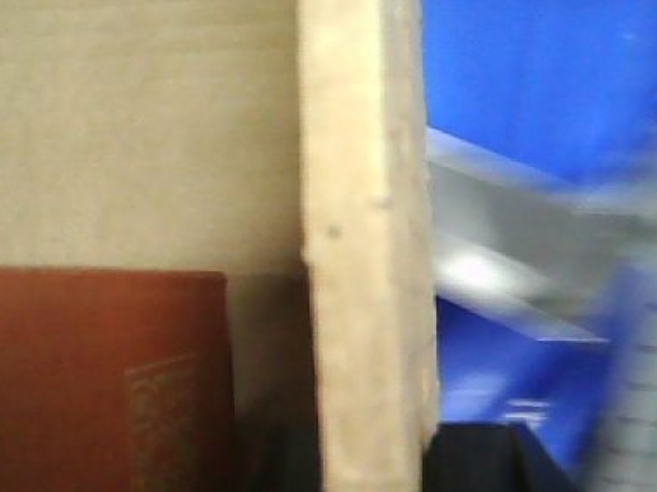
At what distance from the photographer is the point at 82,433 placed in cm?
13.6

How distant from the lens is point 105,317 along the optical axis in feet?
0.470

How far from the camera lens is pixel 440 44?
481 millimetres

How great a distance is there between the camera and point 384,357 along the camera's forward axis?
0.247 ft

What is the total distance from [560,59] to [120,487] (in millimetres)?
357

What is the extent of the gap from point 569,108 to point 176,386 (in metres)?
0.334

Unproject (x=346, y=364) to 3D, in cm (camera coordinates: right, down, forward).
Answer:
(0.2, 1.0, 7.6)

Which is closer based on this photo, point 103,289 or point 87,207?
point 103,289

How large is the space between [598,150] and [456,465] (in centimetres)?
38.4

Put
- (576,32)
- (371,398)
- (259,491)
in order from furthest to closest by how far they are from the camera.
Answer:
(576,32) → (259,491) → (371,398)

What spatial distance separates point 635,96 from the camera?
1.426 ft

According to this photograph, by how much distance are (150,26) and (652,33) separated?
259mm

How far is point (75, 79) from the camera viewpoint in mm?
280

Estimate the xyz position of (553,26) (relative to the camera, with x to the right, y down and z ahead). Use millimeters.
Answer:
(114, -111, 429)

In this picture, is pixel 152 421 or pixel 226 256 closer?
pixel 152 421

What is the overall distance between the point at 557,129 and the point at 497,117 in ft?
0.120

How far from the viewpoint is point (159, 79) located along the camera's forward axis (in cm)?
27.4

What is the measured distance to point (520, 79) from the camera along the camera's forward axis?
0.456 m

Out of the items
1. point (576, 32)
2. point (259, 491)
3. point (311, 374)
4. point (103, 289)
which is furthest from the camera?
point (576, 32)

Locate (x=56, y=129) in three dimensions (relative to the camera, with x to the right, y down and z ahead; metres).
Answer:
(-0.086, -0.037, 0.282)

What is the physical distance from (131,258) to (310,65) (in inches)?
8.09

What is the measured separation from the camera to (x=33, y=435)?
0.125 meters
